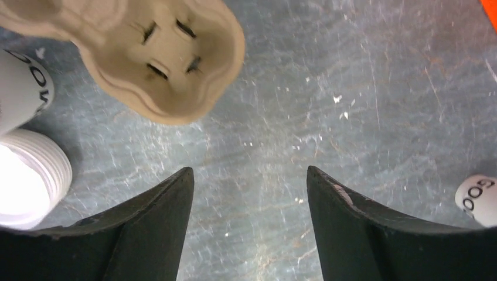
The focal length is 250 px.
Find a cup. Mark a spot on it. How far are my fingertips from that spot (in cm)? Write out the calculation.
Where the fingertips would meet: pixel (249, 173), depth ≈ 14.9 cm
Cup: pixel (477, 190), depth ≈ 36.5 cm
Ahead = object depth - fingertip depth = 36.5 - 14.9 = 21.6 cm
Right of the fingertips ≈ 32.9 cm
Down from the fingertips ≈ 5.3 cm
Total distance = √(ahead² + right² + down²) = √(21.6² + 32.9² + 5.3²) = 39.7 cm
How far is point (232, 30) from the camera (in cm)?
19.8
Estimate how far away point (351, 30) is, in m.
0.285
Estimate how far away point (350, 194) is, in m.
0.103
